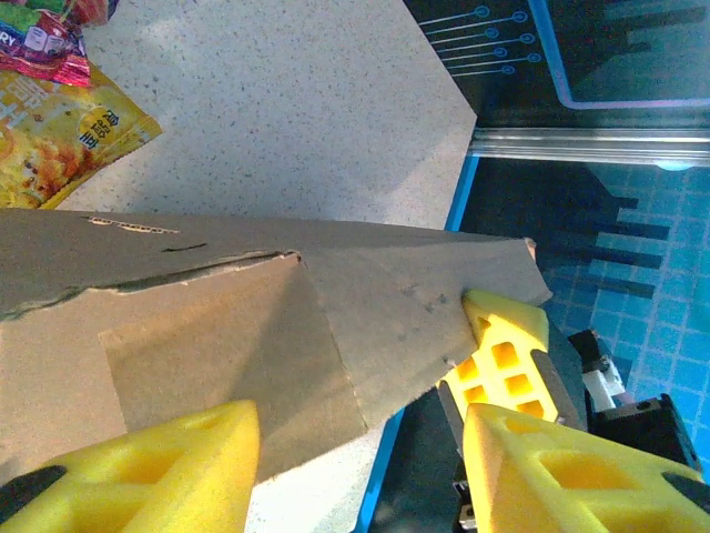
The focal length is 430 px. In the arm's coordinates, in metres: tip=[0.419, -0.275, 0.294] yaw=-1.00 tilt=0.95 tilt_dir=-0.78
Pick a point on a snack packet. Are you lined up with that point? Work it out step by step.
Snack packet: pixel (62, 132)
Spot straight below the gripper: (309, 400)
Offset right in the image ≈ 0.044 m (as if seen from straight overhead; perspective puts the point's pixel left of the landing spot)
Offset up in the image ≈ 0.062 m
Image right, in the arm's axes = (cos(yaw), sin(yaw)) = (cos(-1.00), sin(-1.00)) = (0.540, -0.841)
Image up, in the arm's axes = (-sin(yaw), cos(yaw)) = (0.841, 0.540)
Move = offset right × image right + offset up × image up = 0.044 × (0.540, -0.841) + 0.062 × (0.841, 0.540) = (0.076, -0.004) m
Goal = tip + move = (0.419, -0.275) + (0.076, -0.004) = (0.495, -0.279) m
Distance to move = √(0.076² + (-0.004)²) = 0.076 m
Lined up (within 0.02 m)? 0.076 ≥ 0.02, so no
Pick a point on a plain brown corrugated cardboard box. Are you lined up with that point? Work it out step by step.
Plain brown corrugated cardboard box: pixel (144, 321)
Spot straight below the gripper: (309, 400)
Offset right in the image ≈ -0.025 m
Offset up in the image ≈ 0.023 m
Image right, in the arm's axes = (cos(yaw), sin(yaw)) = (cos(-1.00), sin(-1.00)) = (0.540, -0.841)
Image up, in the arm's axes = (-sin(yaw), cos(yaw)) = (0.841, 0.540)
Move = offset right × image right + offset up × image up = -0.025 × (0.540, -0.841) + 0.023 × (0.841, 0.540) = (0.006, 0.033) m
Goal = tip + move = (0.419, -0.275) + (0.006, 0.033) = (0.425, -0.242) m
Distance to move = √(0.006² + 0.033²) = 0.034 m
Lined up (within 0.02 m)? 0.034 ≥ 0.02, so no
